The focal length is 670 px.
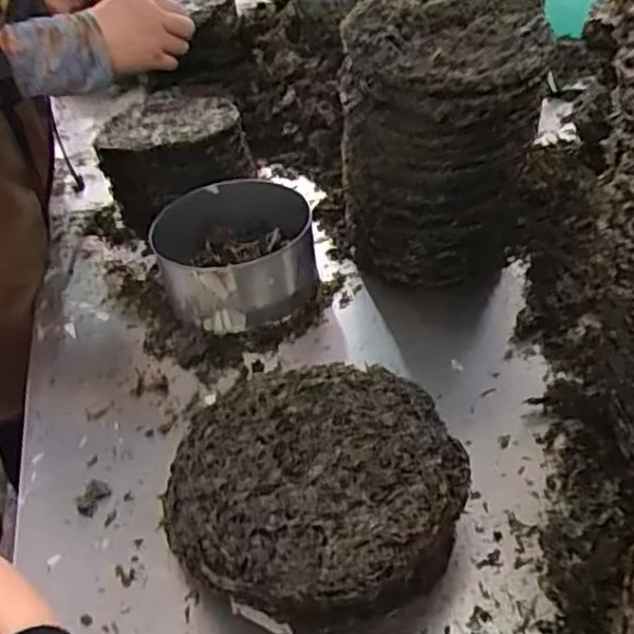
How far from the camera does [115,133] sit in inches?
37.56

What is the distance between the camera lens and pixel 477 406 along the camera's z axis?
2.099 feet

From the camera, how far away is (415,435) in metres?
0.493

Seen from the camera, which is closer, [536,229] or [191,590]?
[191,590]

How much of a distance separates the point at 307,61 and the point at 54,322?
0.672 meters

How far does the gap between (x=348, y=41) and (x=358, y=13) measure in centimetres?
4.7

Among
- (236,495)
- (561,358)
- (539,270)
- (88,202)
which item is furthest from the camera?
(88,202)

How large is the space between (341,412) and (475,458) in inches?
6.12

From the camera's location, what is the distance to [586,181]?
0.922m

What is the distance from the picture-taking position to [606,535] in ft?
1.661

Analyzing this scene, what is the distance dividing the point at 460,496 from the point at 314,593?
0.446 ft

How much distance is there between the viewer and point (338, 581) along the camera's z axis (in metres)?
0.415

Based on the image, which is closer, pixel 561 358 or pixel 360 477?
pixel 360 477

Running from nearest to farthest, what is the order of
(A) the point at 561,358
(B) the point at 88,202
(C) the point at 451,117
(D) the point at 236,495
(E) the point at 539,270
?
(D) the point at 236,495 → (C) the point at 451,117 → (A) the point at 561,358 → (E) the point at 539,270 → (B) the point at 88,202

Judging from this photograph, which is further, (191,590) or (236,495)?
(191,590)

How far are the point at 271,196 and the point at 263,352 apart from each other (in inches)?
8.57

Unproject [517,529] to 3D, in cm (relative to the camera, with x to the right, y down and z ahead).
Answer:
(16.1, 17.0, 53.4)

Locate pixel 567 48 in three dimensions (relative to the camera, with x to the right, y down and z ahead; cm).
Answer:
(45.8, -49.1, 122.1)

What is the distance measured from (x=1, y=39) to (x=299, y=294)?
0.407 metres

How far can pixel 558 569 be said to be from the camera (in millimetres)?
502

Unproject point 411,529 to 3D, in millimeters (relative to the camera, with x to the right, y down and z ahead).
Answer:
(62, 139, 437)

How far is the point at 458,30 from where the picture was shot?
0.656 m

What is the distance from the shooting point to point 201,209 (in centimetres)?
87.6
